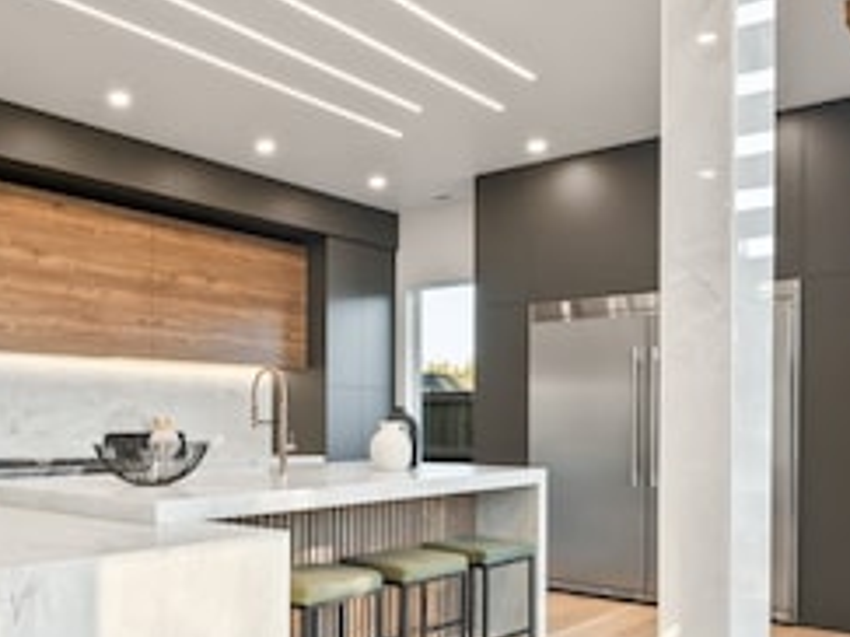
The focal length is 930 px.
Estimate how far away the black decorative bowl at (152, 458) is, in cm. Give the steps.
Endpoints: (95, 455), (207, 455)
Real size ≈ 38.8 cm
Apparent size = 207 - 95 = 112 px
Distance = focal length × real size / apparent size = 930 × 38.8 / 112 = 322.2 cm
